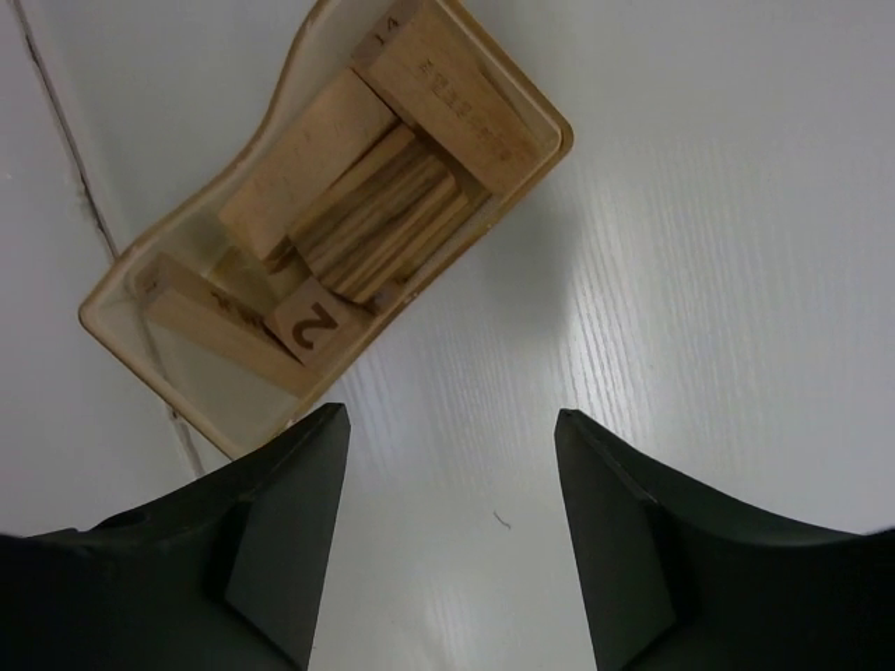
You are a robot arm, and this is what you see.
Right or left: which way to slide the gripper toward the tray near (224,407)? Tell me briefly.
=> Measured against the claw, the tray near (224,407) lies left.
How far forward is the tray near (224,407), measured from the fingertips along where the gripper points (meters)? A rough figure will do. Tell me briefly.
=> The approach depth from the fingertips to the tray near (224,407) is about 0.03 meters.
